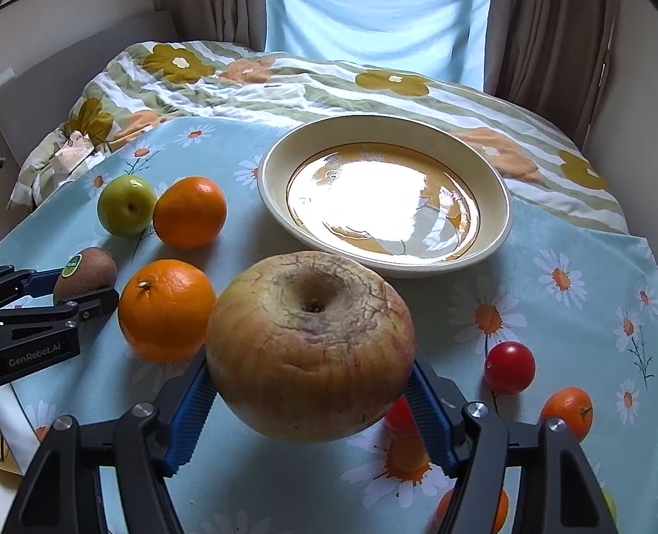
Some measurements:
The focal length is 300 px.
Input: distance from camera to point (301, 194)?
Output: It's 23.5 centimetres away.
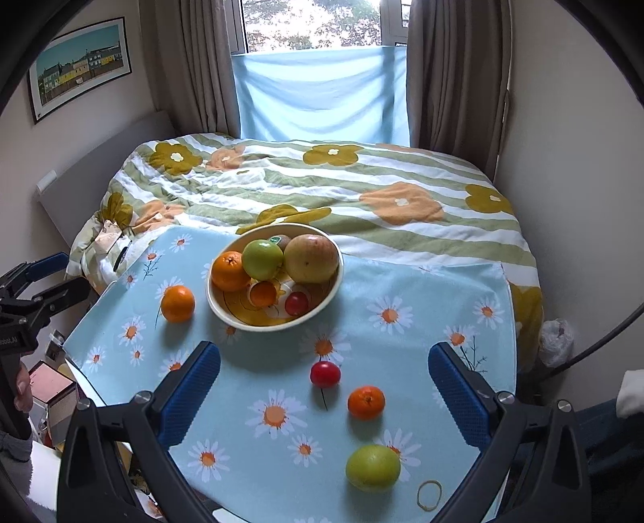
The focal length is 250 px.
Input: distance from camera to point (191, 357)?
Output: It's 9.0 centimetres away.
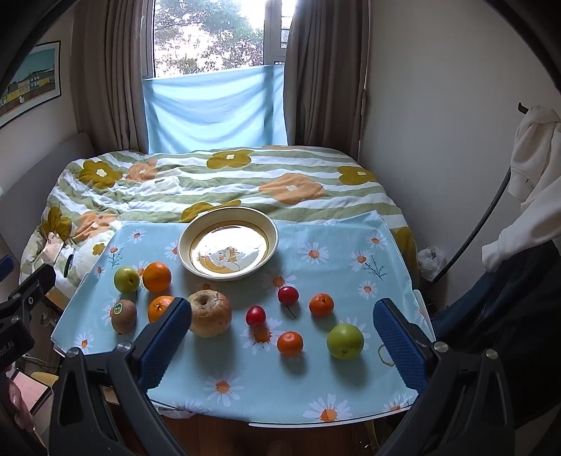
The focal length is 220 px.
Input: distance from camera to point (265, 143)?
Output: It's 157.2 centimetres away.
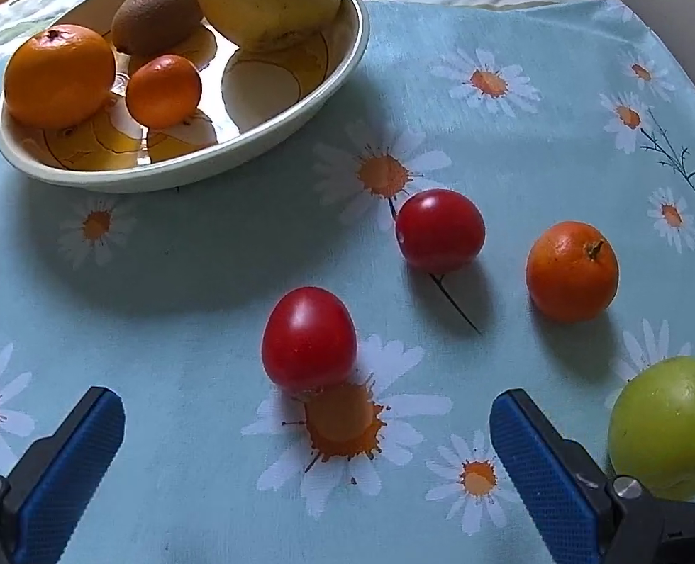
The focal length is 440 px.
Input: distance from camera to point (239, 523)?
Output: It's 12.3 centimetres away.
